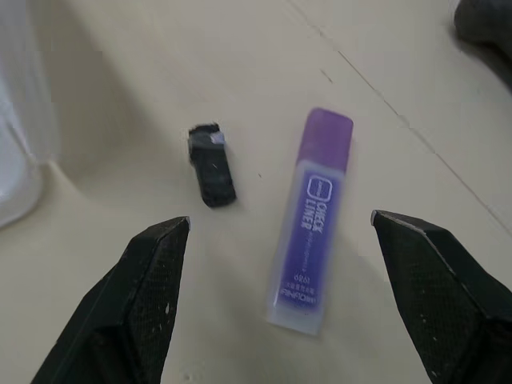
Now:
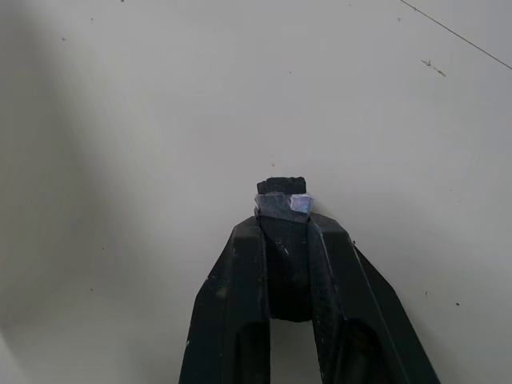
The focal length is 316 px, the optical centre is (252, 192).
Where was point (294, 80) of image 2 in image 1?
[238, 74]
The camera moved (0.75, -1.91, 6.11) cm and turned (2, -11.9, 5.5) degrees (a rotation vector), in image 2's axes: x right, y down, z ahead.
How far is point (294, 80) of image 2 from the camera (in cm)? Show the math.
In image 1: (238, 74)
Lens distortion: small
Corrected for the turn = (238, 74) rotated by (-2, 11.9, -5.5) degrees = (293, 84)
Disparity in y = 84 - 80 = 4 px, too small to triangulate
Estimated depth ≈ 14.2 cm
